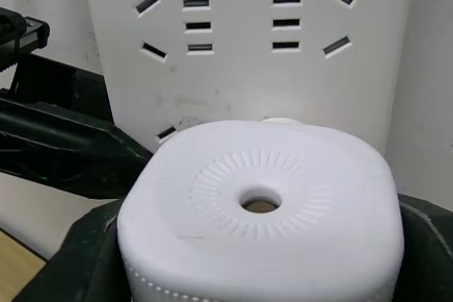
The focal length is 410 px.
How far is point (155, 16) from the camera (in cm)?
11.2
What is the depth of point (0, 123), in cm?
12.7
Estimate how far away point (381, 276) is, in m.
0.067
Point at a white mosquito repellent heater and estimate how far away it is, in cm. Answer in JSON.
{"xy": [261, 260], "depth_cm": 6.9}
